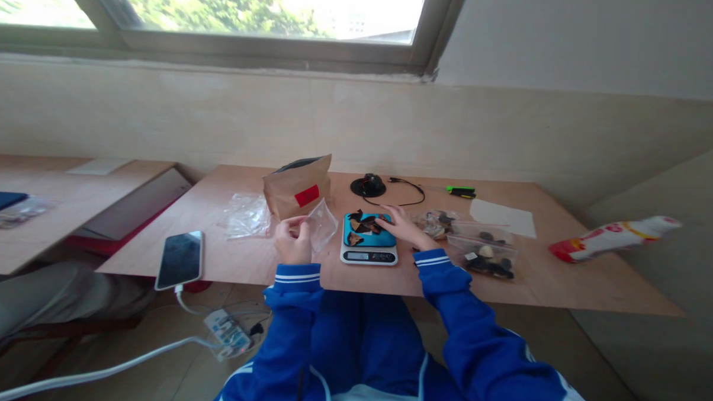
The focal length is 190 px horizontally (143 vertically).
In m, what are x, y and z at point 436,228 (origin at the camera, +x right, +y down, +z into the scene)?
(0.206, 0.097, 0.498)

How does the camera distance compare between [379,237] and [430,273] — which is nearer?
[430,273]

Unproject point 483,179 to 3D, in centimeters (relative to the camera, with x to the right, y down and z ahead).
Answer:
(47.3, -10.3, 72.8)

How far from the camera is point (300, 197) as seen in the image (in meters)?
0.457

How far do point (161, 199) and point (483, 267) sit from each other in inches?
42.56

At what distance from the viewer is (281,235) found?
308 millimetres

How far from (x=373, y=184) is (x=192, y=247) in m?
0.533

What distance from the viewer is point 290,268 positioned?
0.293 m

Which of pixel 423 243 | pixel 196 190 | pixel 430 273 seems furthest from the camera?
pixel 196 190

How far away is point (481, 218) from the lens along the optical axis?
58.7cm

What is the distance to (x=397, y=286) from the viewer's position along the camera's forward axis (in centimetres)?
41.4

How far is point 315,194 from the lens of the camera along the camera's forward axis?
1.567 ft

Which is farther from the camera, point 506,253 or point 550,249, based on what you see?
point 550,249

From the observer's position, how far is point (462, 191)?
65.7 centimetres

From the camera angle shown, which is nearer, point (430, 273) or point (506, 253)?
point (430, 273)

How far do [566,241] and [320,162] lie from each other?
64.2 cm

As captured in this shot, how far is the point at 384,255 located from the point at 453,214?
0.240 m

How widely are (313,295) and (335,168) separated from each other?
0.534 m

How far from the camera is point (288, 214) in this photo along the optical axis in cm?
48.7

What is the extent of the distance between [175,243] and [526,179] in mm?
1119

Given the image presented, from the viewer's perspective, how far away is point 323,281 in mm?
414

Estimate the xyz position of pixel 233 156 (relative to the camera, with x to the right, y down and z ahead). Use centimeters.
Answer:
(-44.8, -21.3, 66.3)

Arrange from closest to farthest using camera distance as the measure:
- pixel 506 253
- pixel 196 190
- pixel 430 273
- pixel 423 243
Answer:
1. pixel 430 273
2. pixel 423 243
3. pixel 506 253
4. pixel 196 190
